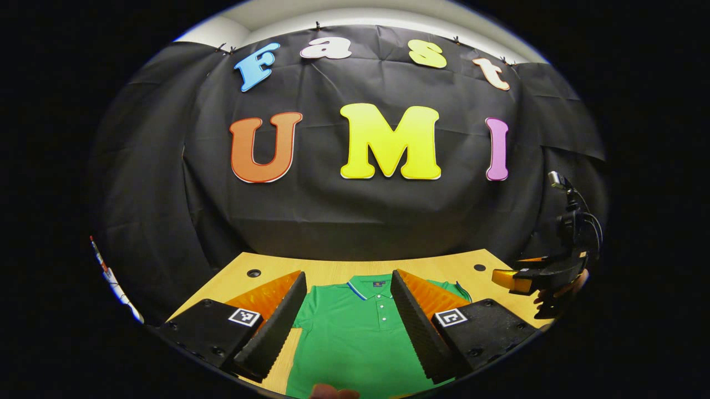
Input: distance from camera to point (444, 316)?
A) 0.032 m B) 0.061 m
Output: B
Input: I'd like to know the distance between point (444, 316) and the table at (333, 271).
A) 0.534 m B) 0.748 m C) 1.048 m
Output: A
Input: How far away from the viewer does point (261, 197) sit?
A) 0.564 m B) 0.286 m C) 1.115 m D) 0.145 m
Output: A
Input: distance camera the table at (333, 271)
A) 0.259 m B) 1.152 m C) 0.546 m D) 0.123 m
Output: C
